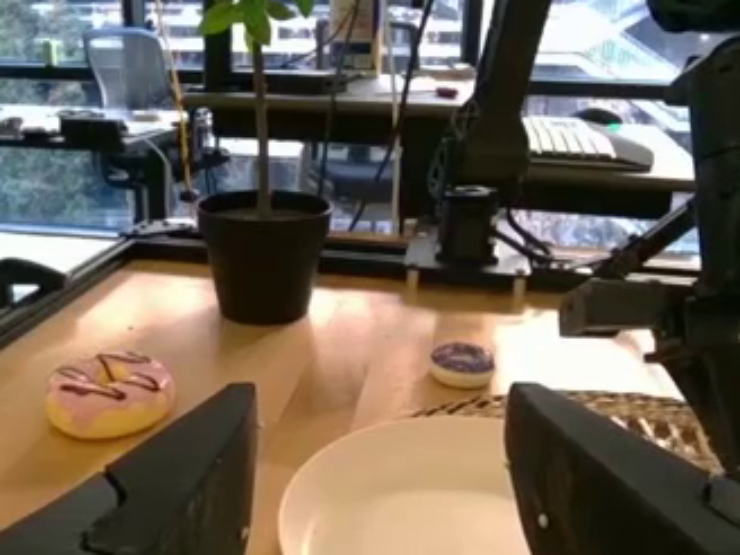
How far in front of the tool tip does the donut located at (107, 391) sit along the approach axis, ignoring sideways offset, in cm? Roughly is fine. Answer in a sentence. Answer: Along the tool axis, the donut located at (107, 391) sits beyond the tool tip by 29 centimetres.
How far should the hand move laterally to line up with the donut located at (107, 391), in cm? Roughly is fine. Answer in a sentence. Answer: The arm's lateral step to align the jaws with the donut located at (107, 391) is 14 centimetres left.
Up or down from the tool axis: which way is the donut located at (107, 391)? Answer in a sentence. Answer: In the gripper's own frame, the vertical direction toward the donut located at (107, 391) is down.
